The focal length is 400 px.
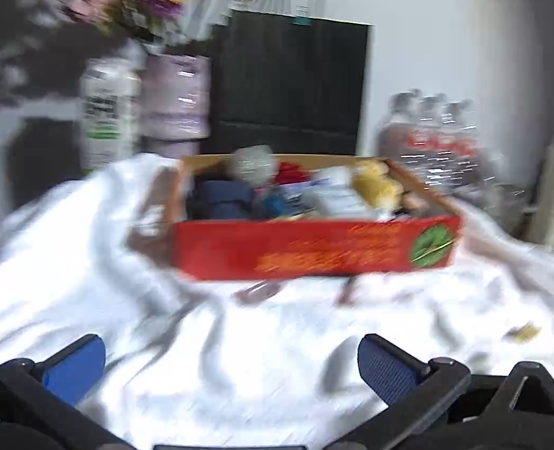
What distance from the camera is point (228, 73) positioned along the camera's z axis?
625 mm

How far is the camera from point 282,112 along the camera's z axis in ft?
2.169

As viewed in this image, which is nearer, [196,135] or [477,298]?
[477,298]

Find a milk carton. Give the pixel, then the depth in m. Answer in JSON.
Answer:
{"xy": [107, 113], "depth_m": 0.570}

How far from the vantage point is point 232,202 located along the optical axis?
471 millimetres

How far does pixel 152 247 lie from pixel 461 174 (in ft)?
2.221

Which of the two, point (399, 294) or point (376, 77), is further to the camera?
point (376, 77)

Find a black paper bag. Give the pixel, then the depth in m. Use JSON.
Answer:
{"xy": [290, 81], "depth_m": 0.645}

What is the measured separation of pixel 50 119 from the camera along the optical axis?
0.722 metres

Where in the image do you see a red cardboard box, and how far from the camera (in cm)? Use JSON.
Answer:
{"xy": [317, 248], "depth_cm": 40.1}

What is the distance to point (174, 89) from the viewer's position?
614mm

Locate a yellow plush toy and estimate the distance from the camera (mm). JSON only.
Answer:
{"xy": [375, 187], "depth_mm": 518}

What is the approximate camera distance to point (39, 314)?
1.004ft

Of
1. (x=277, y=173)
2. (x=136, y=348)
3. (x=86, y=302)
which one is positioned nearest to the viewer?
(x=136, y=348)

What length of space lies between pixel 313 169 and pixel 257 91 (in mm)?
175

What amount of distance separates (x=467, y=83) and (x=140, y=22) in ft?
2.194

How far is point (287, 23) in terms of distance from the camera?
24.28 inches

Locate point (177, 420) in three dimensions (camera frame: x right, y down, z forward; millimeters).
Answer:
(-60, 123, 223)

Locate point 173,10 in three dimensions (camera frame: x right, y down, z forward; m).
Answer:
(-0.145, -0.318, 0.510)

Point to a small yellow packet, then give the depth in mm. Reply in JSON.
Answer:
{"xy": [524, 333], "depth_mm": 322}

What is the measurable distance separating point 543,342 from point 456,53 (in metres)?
0.656

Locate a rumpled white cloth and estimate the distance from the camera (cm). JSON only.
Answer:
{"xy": [237, 363], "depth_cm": 27.8}

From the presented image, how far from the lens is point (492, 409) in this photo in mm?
68
